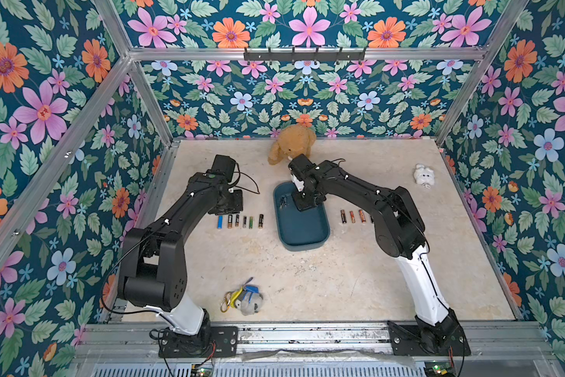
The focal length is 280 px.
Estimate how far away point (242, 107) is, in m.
1.145
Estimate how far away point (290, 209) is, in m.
1.005
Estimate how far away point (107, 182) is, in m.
0.895
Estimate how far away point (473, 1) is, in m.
0.842
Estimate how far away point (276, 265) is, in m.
0.889
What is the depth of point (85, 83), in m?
0.788
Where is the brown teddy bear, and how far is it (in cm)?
(291, 139), 98.2 cm
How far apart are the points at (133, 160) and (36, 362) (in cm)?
60.6
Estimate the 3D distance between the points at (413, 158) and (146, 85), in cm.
108.2
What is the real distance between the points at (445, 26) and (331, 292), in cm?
89.5
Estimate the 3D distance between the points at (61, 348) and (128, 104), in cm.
73.2
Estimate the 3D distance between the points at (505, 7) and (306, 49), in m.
0.608
